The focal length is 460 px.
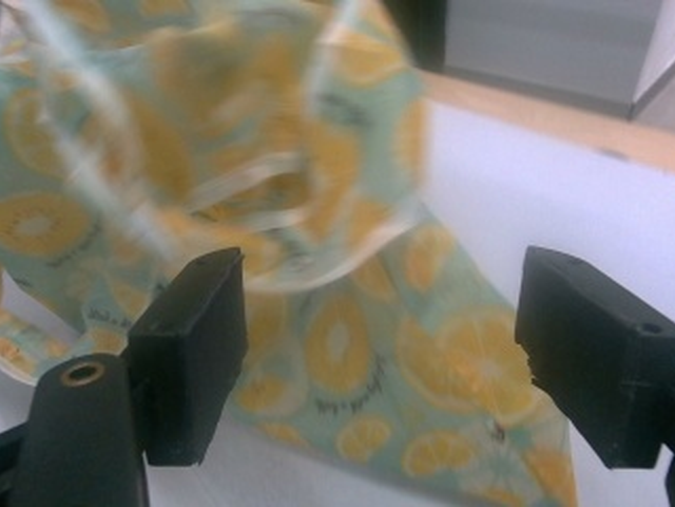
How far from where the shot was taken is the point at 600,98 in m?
1.516

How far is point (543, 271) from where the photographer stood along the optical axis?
0.090 m

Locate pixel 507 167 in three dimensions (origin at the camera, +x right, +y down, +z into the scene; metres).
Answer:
(0.145, -0.073, 0.390)

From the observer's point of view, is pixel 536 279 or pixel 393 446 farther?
pixel 393 446

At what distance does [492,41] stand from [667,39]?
21.49 inches

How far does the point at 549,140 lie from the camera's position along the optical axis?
0.412 meters

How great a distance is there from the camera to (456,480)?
0.683 feet

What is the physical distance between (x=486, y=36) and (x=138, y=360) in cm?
181.8

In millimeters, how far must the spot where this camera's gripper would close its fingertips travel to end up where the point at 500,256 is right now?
229

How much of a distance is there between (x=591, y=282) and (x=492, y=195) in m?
0.300

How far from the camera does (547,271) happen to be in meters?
0.089

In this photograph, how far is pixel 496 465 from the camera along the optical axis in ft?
0.662

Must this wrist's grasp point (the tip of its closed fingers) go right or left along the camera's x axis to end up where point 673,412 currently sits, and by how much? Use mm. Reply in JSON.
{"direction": "right", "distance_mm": 40}

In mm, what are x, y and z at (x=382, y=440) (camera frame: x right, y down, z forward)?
(22, 90, 219)

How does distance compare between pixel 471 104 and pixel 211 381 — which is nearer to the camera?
pixel 211 381

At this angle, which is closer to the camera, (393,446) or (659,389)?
(659,389)

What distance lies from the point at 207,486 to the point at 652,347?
0.221 meters

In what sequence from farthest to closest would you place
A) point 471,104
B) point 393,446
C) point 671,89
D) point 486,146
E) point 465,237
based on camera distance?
point 671,89 > point 471,104 > point 486,146 > point 465,237 > point 393,446

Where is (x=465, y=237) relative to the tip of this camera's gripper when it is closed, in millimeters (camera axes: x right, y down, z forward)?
(84, -18, 222)

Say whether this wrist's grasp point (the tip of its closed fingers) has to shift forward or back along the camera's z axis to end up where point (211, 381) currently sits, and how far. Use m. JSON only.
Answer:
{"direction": "back", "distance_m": 0.037}

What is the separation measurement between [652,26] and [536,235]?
1.425 metres

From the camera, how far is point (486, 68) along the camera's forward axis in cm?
167.8

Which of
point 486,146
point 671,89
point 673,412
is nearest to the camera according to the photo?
point 673,412

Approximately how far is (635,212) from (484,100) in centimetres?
24.5

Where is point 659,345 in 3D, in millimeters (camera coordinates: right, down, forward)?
(47, 13, 66)

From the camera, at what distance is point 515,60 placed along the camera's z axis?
5.243 feet

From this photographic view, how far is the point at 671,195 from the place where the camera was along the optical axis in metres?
0.339
